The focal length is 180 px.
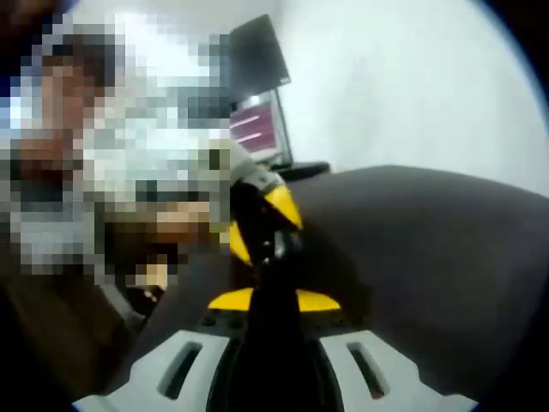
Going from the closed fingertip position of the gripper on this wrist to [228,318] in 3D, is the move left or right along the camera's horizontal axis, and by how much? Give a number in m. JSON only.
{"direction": "left", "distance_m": 0.033}

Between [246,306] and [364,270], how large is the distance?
0.099 meters

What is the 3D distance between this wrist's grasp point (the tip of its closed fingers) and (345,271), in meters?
0.048

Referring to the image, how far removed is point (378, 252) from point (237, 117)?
78.4 centimetres

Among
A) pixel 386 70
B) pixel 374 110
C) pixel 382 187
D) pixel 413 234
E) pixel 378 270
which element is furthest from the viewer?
pixel 374 110

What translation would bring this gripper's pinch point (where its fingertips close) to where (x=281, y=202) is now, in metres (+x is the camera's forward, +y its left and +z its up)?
(0.022, 0.006, 0.059)

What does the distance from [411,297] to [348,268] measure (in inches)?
2.46

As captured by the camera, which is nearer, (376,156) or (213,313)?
(213,313)

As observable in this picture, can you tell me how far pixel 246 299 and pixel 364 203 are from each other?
261mm

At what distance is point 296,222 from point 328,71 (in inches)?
38.53

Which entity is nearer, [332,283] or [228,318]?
[228,318]

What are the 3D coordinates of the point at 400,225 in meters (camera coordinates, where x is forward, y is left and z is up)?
(0.179, -0.150, -0.022)

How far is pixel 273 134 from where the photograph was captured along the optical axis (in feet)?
2.209

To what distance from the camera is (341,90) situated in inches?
29.06

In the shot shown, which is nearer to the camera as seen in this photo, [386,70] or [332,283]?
[332,283]

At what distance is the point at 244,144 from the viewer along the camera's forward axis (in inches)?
29.25

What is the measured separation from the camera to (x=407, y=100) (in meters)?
0.423

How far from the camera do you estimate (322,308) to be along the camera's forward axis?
80 mm

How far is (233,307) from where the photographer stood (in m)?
0.082

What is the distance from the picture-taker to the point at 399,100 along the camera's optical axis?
0.461 m

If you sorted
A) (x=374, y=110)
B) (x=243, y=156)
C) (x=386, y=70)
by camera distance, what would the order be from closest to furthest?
(x=243, y=156), (x=386, y=70), (x=374, y=110)

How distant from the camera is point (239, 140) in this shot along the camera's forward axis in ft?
2.454

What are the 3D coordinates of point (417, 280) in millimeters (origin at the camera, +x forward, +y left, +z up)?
(95, -105, -54)

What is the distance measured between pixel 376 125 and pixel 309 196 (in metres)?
0.547

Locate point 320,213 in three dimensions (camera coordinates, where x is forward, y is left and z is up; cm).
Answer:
(28.7, -7.3, -1.1)

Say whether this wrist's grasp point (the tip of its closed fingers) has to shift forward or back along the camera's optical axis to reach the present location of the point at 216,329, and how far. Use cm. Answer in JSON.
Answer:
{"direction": "back", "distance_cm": 6.5}

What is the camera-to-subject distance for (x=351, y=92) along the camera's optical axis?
68.7 cm
